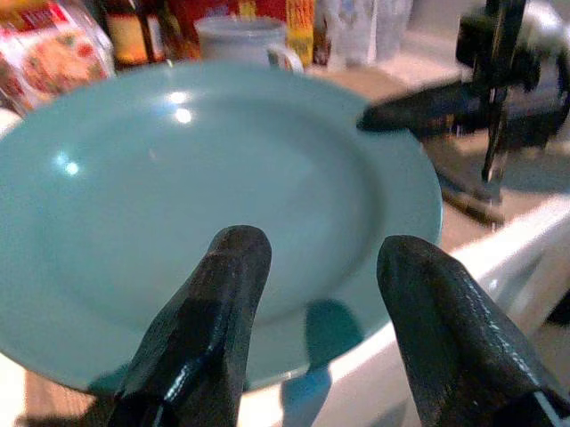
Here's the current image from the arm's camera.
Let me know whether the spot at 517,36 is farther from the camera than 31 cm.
No
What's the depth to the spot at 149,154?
~21.1 cm
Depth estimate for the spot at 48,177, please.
~18.0 cm
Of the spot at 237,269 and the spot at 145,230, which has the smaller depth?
The spot at 237,269
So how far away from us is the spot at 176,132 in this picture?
~22.5 cm
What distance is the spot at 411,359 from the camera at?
~8.0 cm
